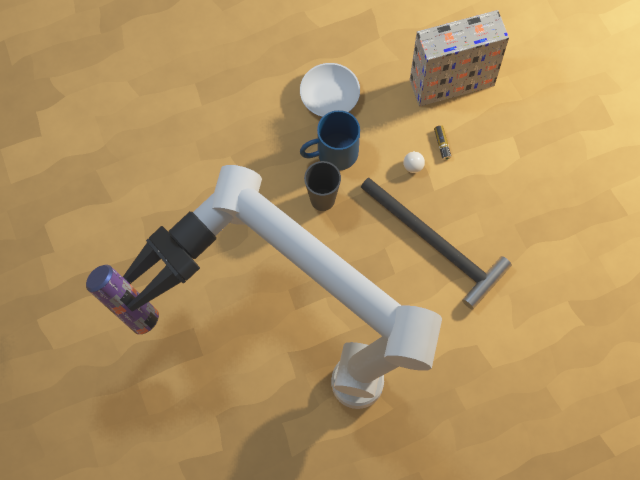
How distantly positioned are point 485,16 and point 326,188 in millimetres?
427

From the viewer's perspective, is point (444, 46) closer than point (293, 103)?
Yes

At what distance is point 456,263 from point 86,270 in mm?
677

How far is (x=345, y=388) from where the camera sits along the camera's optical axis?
2004 mm

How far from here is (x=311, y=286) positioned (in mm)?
2185

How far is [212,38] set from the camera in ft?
7.71

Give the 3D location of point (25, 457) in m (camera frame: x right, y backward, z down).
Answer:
(-0.513, -2.087, 0.379)

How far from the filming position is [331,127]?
7.374 ft

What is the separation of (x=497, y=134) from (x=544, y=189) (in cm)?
14.0

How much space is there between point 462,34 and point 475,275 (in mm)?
433

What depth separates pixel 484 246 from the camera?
7.246 feet

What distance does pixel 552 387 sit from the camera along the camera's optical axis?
2.12m

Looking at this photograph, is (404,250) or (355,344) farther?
(404,250)

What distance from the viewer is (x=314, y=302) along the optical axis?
2175 millimetres

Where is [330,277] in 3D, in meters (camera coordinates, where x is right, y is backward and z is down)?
(0.016, -1.809, 0.057)

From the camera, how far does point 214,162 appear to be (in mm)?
2265

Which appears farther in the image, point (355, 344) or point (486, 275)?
point (486, 275)
